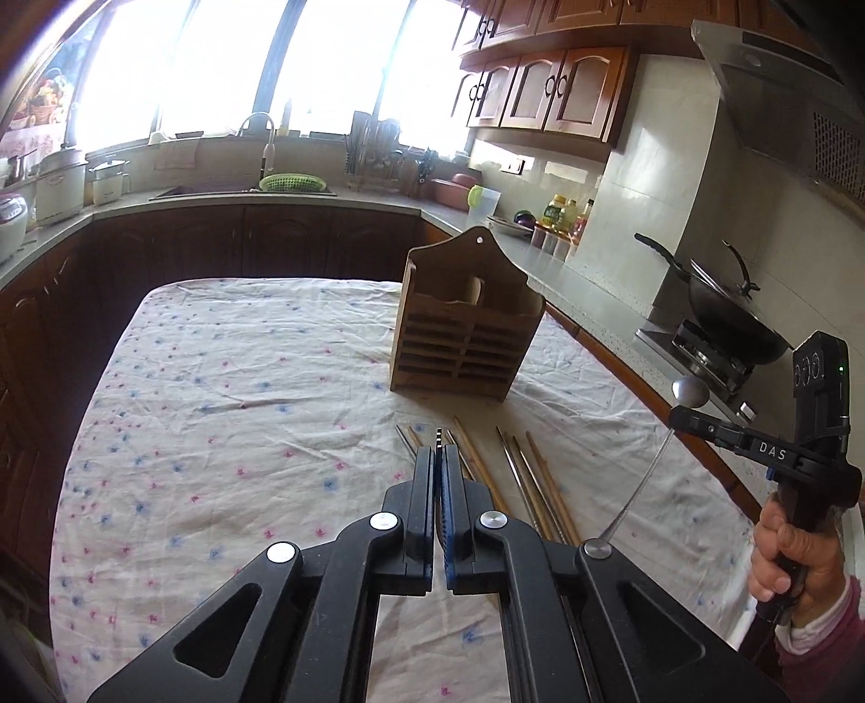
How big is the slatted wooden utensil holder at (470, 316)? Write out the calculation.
Real span ≈ 19.5 cm
Edge pixels: (457, 392), (484, 227)
Span in the image = √((484 - 457)² + (392 - 227)²) = 167 px
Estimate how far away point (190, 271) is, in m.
0.982
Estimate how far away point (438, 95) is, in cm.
137.4
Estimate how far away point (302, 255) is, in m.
1.183
